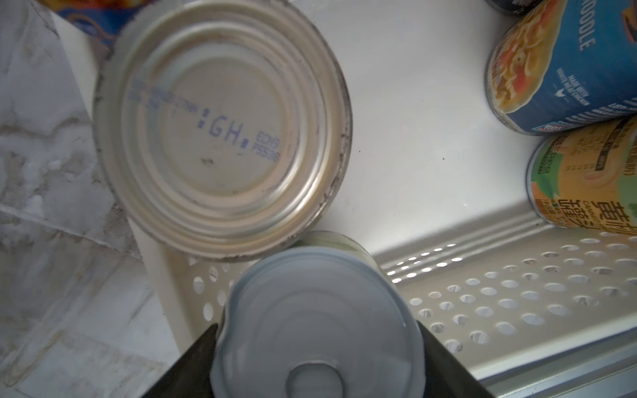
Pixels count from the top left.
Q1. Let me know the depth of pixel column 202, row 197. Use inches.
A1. Looks like 2.8 inches.

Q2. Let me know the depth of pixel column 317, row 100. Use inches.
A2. Looks like 2.8 inches.

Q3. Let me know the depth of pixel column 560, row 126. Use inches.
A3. Looks like 5.9 inches.

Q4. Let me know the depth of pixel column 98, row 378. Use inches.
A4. Looks like 7.7 inches.

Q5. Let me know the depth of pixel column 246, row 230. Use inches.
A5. Looks like 2.9 inches.

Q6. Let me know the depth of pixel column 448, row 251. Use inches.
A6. Looks like 7.3 inches.

